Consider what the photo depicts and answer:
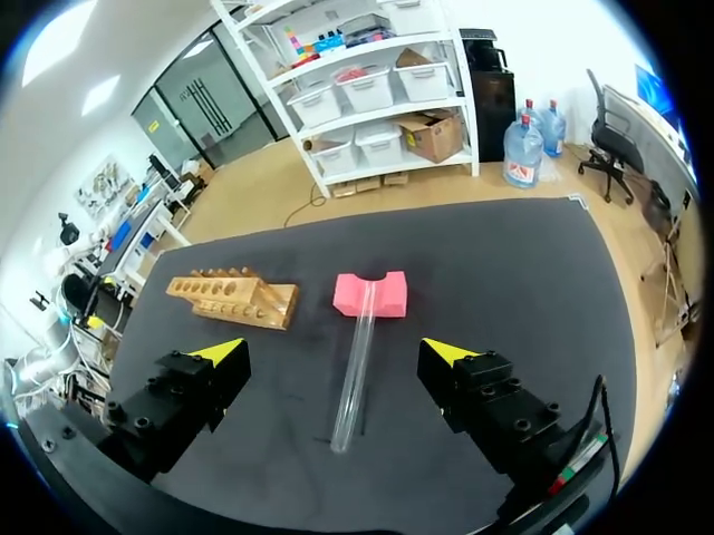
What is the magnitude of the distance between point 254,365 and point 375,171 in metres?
1.467

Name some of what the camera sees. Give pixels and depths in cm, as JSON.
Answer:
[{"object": "block", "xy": [391, 298], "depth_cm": 24.8}, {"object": "tube", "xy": [355, 373], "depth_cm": 24.9}]

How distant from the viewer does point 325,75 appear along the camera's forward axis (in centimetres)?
134.4

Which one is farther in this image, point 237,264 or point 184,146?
point 184,146

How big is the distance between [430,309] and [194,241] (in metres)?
2.730

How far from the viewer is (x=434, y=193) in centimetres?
142.4

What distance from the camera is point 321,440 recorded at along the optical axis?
0.210 m

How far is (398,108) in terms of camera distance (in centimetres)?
111.1

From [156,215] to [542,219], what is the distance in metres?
2.043

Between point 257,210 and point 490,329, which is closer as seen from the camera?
point 490,329

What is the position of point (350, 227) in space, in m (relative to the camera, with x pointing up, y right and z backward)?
(0.053, 0.015, -0.389)

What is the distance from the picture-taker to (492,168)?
4.458 ft

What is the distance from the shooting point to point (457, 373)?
68mm

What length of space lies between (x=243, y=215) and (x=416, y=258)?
2174 mm

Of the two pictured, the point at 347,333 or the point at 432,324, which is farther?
the point at 347,333

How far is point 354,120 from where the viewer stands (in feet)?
4.038

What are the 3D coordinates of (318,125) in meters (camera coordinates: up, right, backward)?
(0.842, -0.146, -1.302)

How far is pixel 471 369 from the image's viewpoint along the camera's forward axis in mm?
65
